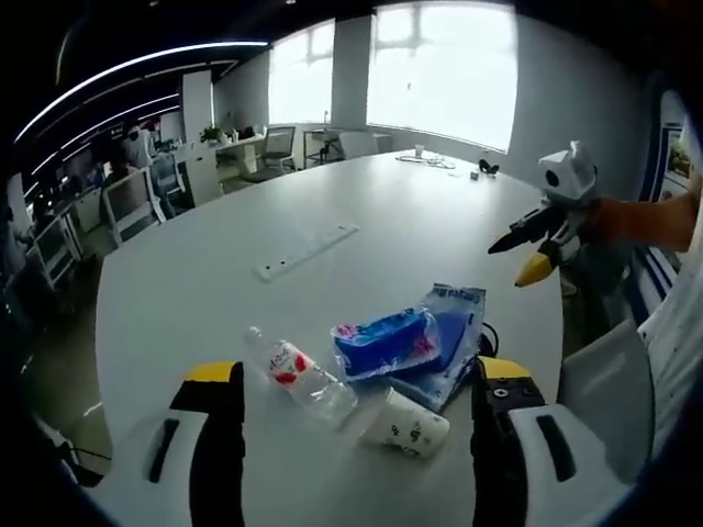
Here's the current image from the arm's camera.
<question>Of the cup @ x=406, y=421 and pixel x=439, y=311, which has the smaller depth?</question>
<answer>The cup @ x=406, y=421</answer>
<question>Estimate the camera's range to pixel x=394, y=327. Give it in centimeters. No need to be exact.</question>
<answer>30 cm</answer>
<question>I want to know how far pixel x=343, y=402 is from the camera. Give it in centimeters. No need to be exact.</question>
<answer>23 cm</answer>
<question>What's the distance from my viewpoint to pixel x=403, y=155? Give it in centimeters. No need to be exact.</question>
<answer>155 cm</answer>
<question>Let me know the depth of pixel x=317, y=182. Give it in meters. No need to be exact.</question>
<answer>0.93 m</answer>
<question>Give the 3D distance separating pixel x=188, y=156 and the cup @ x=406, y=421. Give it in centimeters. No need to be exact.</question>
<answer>319 cm</answer>
